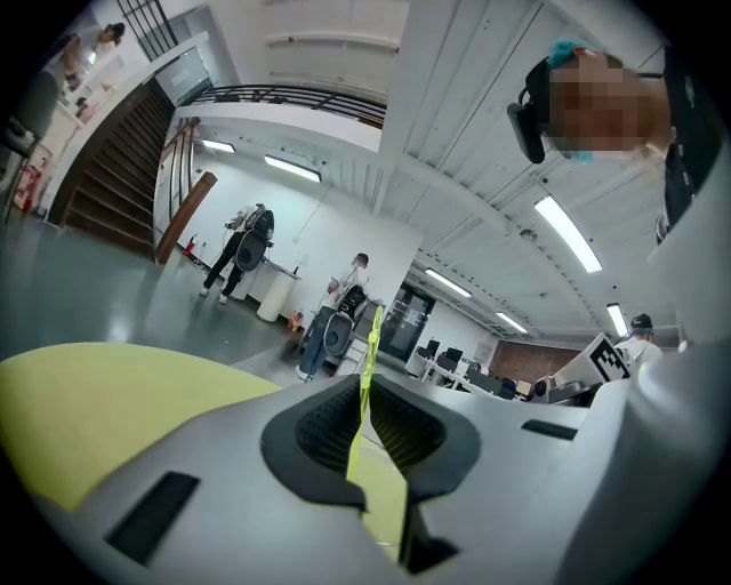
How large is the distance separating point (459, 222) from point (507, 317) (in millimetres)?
2843

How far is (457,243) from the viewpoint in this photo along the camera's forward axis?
8.903 ft

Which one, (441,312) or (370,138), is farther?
(441,312)

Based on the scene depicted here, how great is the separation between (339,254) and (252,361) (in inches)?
80.02

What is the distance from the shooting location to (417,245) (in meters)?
2.913

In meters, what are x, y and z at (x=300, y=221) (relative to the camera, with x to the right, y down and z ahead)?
(-1.101, -1.217, 2.752)

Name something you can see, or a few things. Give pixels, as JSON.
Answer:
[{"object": "thin stick", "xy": [369, 367]}]

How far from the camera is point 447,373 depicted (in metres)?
2.934

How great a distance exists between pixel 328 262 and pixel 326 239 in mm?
399

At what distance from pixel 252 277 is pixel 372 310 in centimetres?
189.8

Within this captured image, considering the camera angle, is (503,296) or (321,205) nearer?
(321,205)

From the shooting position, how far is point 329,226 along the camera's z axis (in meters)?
2.779

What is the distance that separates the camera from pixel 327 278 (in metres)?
2.683

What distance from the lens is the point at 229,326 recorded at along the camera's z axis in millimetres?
1355

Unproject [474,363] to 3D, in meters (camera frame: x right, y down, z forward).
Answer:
(2.228, 1.474, 3.011)

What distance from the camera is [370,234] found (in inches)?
111.37

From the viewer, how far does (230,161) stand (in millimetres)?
2740

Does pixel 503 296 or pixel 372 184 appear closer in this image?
pixel 372 184
